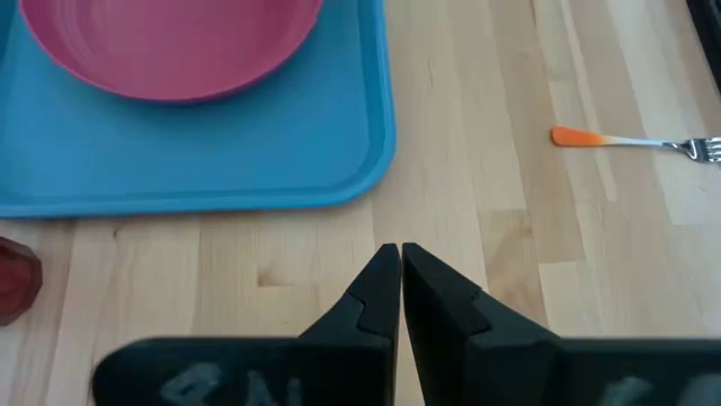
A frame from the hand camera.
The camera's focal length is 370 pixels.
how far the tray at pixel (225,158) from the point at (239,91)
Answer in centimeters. 6.0 cm.
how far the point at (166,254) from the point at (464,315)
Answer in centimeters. 27.9 cm.
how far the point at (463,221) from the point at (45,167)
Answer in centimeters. 34.8 cm.
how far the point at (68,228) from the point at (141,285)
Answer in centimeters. 7.6 cm.
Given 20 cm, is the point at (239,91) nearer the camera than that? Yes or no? No.
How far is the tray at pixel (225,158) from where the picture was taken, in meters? 0.308 m.
